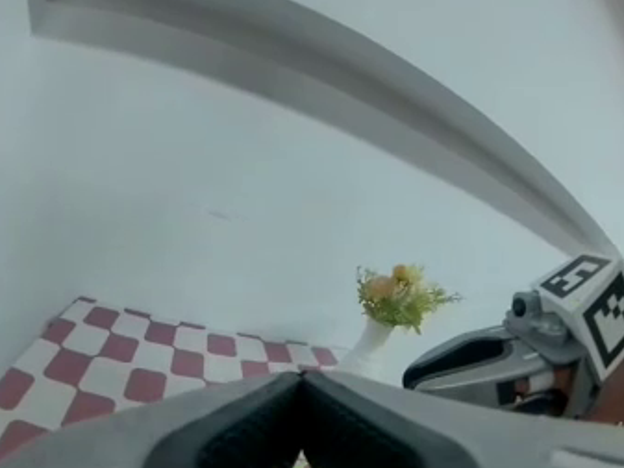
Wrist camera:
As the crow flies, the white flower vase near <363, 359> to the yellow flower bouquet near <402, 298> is 5.7 in.
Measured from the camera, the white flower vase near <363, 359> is 20.3 in away.
